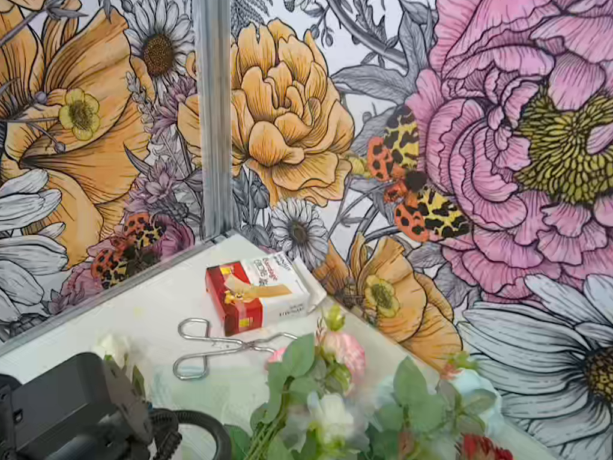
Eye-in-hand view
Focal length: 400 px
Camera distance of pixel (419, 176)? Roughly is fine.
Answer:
51 centimetres
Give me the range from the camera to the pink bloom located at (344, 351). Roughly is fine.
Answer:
49 centimetres
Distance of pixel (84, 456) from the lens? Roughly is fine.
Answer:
19 centimetres
